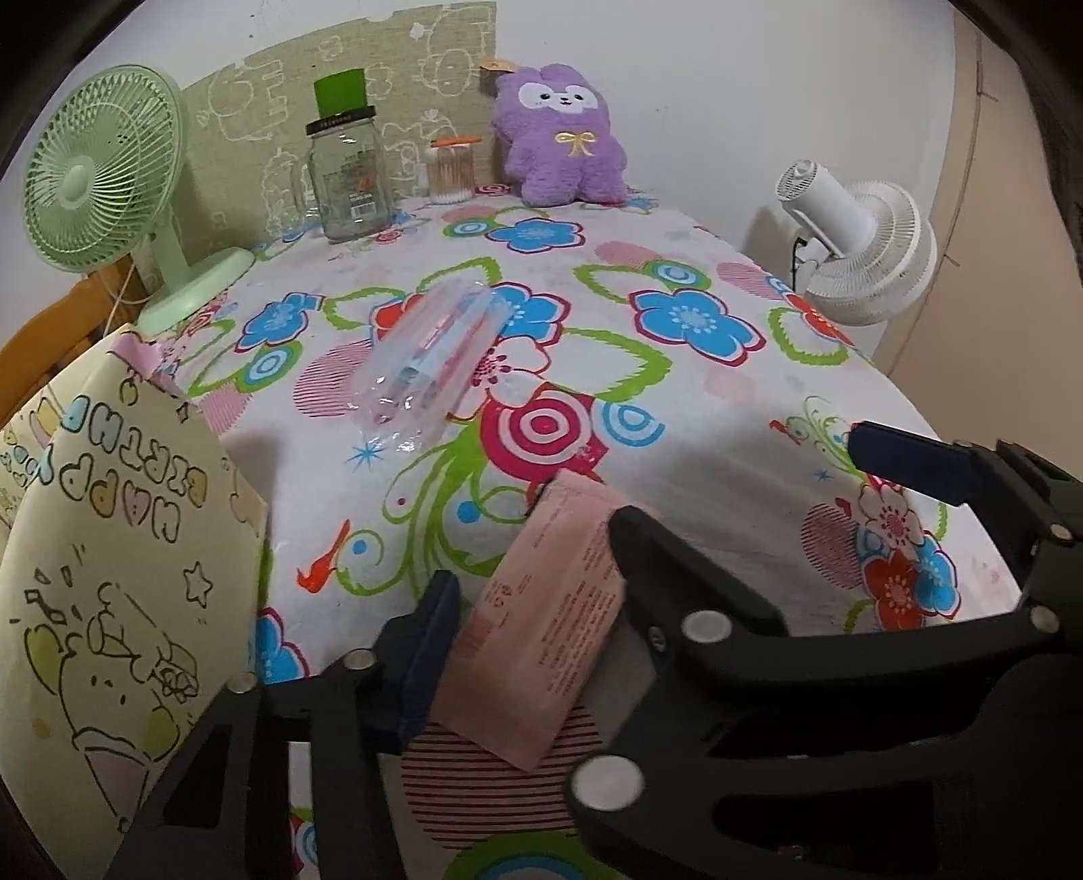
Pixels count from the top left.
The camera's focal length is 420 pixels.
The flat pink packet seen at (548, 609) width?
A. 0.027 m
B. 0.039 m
B.

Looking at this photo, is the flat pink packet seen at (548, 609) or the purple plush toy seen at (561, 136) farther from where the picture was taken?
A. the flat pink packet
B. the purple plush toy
B.

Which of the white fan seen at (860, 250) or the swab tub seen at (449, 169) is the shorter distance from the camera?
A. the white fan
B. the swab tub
B.

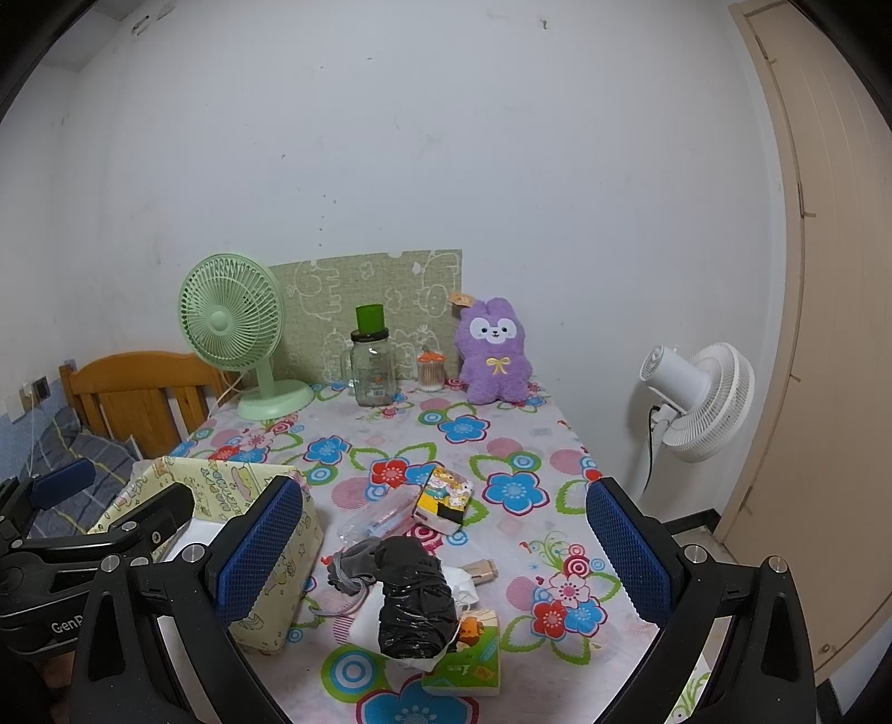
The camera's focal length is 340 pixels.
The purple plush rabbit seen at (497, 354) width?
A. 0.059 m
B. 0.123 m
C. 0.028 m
B.

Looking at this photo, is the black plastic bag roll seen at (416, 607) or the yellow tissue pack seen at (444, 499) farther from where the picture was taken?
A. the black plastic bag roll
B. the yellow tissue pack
B.

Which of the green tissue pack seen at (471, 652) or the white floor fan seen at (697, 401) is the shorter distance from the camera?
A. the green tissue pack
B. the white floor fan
A.

